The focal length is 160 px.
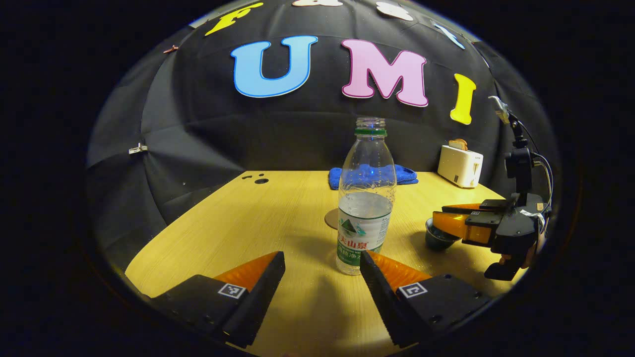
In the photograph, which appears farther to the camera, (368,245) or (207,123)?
(207,123)

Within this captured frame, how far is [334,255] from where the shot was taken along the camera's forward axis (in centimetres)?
22.8

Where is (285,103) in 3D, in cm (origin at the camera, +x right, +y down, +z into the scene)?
(-11.2, -29.5, 47.3)

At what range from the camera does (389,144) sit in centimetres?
54.3

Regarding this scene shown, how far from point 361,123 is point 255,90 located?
0.493m

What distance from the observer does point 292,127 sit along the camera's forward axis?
519 mm

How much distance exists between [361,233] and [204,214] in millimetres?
390

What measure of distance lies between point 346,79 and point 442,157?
53.5 centimetres

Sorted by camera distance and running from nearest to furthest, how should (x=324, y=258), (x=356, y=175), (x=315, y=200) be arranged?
(x=356, y=175)
(x=324, y=258)
(x=315, y=200)

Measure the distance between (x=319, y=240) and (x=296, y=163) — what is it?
0.394 meters

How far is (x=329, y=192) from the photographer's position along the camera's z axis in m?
0.451

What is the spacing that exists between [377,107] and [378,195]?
1.571 feet

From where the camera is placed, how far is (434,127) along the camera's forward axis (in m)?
0.493

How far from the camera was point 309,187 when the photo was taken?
48.2 centimetres

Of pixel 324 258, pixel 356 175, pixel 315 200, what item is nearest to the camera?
pixel 356 175

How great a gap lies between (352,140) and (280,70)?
1.268 ft

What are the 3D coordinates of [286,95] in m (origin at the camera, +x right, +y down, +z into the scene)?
(-0.106, -0.325, 0.456)

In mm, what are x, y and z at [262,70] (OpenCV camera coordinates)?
(-191, -433, 396)

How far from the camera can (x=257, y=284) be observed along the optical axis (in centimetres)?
8.3

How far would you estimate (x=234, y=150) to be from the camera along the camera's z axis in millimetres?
561

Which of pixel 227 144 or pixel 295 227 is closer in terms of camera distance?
pixel 295 227

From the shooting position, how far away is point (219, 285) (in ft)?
0.211

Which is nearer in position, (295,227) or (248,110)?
(295,227)
